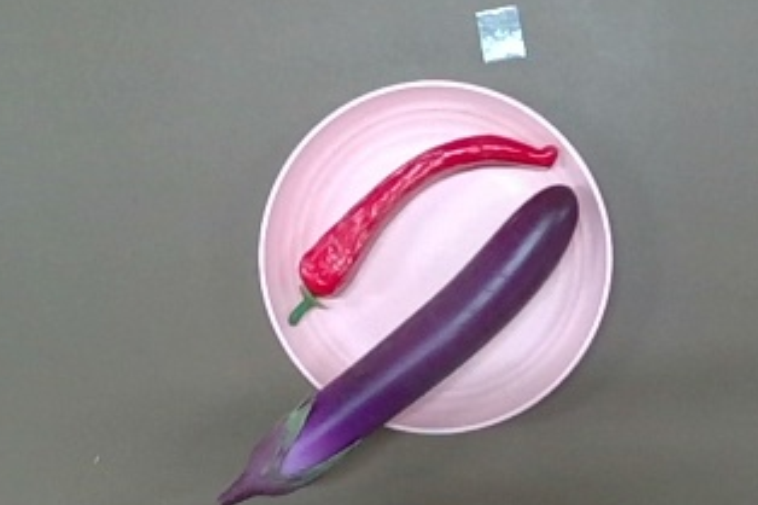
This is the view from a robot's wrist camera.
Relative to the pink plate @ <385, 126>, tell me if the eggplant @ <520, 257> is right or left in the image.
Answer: Right.
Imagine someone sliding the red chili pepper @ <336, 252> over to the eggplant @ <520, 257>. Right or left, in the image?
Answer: Right.
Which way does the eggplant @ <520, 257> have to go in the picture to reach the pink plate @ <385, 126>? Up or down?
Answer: Up.
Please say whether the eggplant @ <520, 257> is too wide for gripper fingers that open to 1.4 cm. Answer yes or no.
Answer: Yes.
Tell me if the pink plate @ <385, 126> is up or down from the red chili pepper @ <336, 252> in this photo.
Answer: Up.
